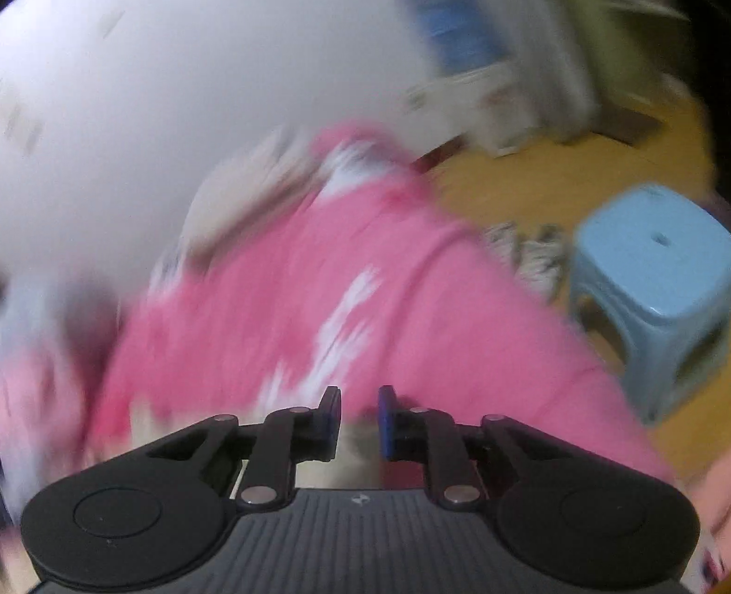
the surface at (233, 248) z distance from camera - 18.2 in.
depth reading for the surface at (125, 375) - 18.3 in.
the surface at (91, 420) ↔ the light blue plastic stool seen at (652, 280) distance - 34.3 in.
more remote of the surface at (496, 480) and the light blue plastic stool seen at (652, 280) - The light blue plastic stool seen at (652, 280).
